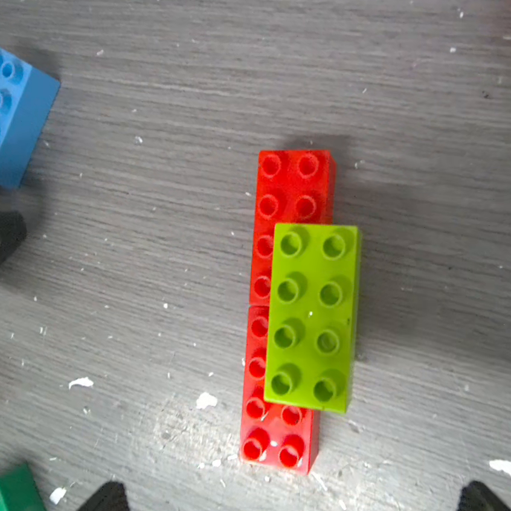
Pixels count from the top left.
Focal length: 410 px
### If a laser pointer held at the blue brick at (12, 90) put its dot on the lime lego brick at (314, 252), in which direction across the image was it shining, left or right?
right

### Scanning the picture left to right like English text, which would you reach first, the blue brick at (12, 90) or the lime lego brick at (314, 252)?
the blue brick

### Suppose scene points in front of the lens get negative z values. Which object's z is the maximum of the two, the blue brick at (12, 90) or the lime lego brick at (314, 252)?
the lime lego brick

